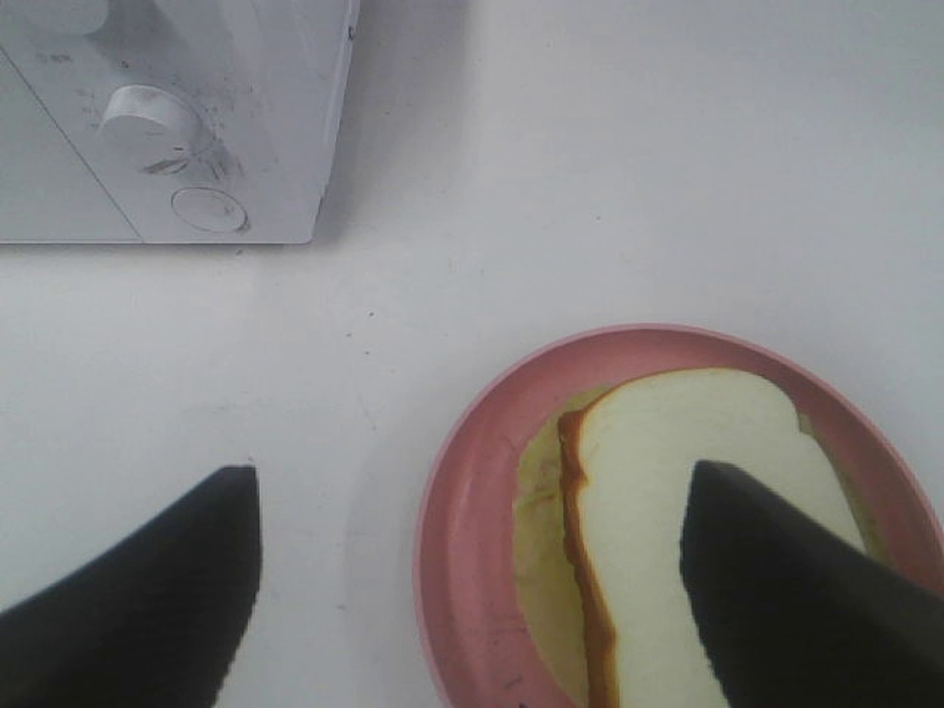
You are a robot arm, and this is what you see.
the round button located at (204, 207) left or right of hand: left
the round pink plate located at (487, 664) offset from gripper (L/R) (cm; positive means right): +0.9
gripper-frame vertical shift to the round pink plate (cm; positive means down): +16.5
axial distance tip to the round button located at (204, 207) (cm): 26.8
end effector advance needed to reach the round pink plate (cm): 13.2
